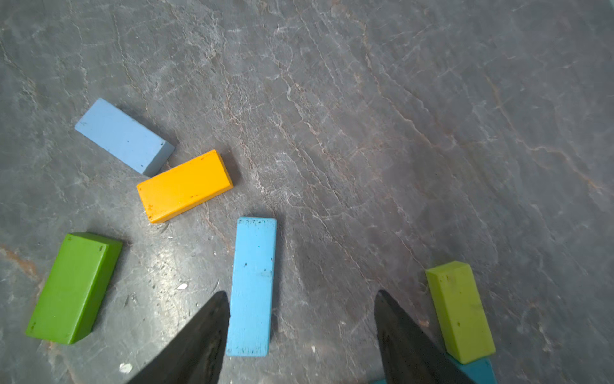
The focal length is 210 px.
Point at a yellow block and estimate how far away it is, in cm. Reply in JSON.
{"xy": [197, 180], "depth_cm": 15.9}
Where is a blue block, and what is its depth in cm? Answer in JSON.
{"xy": [105, 124], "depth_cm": 15.9}
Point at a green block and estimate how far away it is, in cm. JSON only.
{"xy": [62, 317], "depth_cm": 13.8}
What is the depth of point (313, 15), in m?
0.207
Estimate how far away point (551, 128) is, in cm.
21.3
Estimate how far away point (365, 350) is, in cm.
16.6
